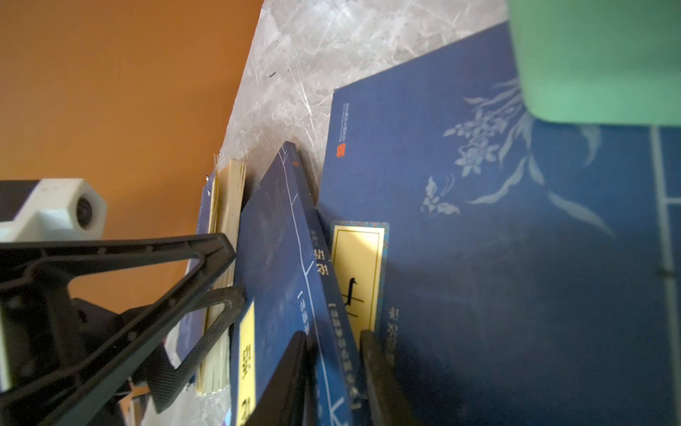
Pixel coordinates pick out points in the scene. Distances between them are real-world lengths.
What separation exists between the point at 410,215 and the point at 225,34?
1.200ft

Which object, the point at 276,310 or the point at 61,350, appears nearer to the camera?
the point at 61,350

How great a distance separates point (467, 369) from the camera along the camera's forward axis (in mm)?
77

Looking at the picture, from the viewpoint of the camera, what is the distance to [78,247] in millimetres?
93

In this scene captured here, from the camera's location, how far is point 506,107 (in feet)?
0.279

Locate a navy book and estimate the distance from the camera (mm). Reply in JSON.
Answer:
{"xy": [281, 240], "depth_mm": 148}

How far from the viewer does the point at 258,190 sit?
0.672 ft

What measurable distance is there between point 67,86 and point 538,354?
0.415 meters

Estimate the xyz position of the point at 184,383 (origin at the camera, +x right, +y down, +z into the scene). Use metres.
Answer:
(-0.100, 0.112, 0.161)

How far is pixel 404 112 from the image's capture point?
0.113m

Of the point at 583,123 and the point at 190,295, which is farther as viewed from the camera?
the point at 190,295

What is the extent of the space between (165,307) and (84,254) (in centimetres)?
3.8

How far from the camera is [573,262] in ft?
0.216

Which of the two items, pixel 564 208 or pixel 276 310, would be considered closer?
pixel 564 208

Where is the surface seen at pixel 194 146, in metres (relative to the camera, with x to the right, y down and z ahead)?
(-0.190, -0.078, 0.331)

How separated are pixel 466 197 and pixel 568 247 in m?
0.030

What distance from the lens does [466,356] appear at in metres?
0.077

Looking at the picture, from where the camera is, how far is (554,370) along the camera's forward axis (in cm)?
6.4
